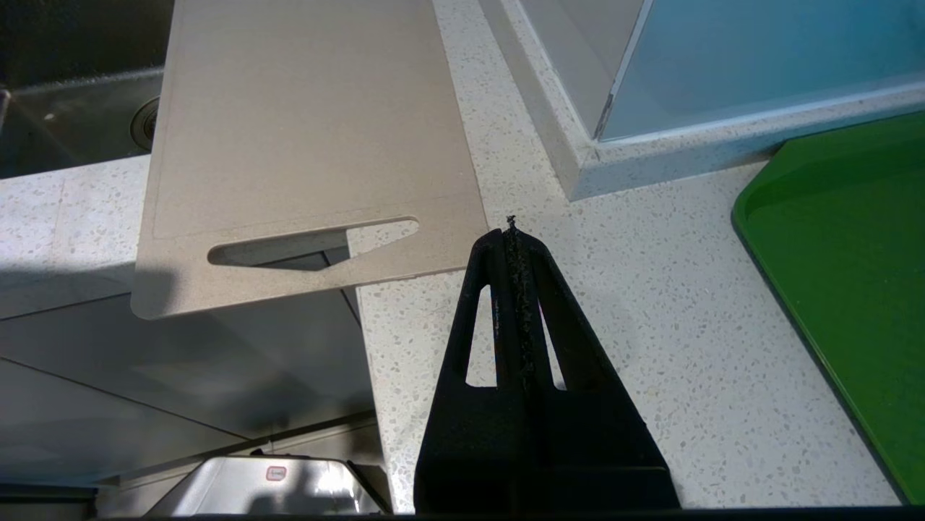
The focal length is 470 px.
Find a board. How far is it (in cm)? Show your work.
Location: (303, 137)
Edge pixels: (151, 162), (459, 113)
Size in pixels = sqrt((459 - 151)^2 + (162 - 113)^2) = 312 px
Actual size ≈ 25.6 cm
Distance from the camera = focal length * actual size / size in pixels = 470 * 25.6 / 312 = 38.6 cm
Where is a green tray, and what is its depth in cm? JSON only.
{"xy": [853, 275], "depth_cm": 34.8}
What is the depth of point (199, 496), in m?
0.816
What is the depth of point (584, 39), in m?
0.311
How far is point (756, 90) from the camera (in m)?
0.332
